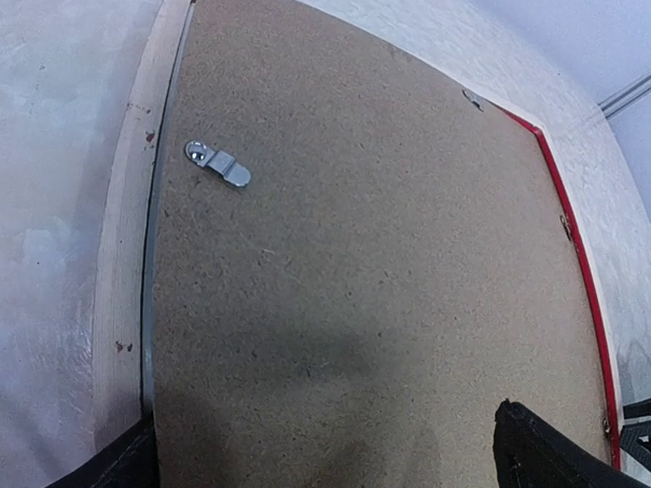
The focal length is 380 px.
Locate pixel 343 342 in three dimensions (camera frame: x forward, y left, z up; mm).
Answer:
(128, -6, -34)

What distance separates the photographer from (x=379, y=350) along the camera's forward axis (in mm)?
135

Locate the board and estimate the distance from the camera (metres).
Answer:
[362, 254], 0.148 metres

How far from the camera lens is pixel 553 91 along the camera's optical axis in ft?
1.47

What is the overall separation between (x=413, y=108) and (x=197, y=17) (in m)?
0.13

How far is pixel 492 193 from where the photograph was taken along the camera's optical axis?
22.0 cm

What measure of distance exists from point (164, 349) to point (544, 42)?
68.7cm

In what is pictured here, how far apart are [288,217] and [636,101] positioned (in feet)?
2.87

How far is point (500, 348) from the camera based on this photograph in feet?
0.56

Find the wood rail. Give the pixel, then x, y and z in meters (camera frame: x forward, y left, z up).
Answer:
(124,254), at (0.125, 0.073, -0.004)

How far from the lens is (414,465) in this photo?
121 millimetres

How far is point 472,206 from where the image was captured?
0.661 feet

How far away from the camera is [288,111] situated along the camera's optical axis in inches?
6.26

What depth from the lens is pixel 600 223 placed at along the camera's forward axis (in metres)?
0.35

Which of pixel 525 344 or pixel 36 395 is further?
pixel 525 344

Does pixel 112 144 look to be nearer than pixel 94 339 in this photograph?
No

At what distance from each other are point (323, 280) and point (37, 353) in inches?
4.15

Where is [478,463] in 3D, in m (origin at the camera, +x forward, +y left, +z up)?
(0.135, -0.065, -0.094)
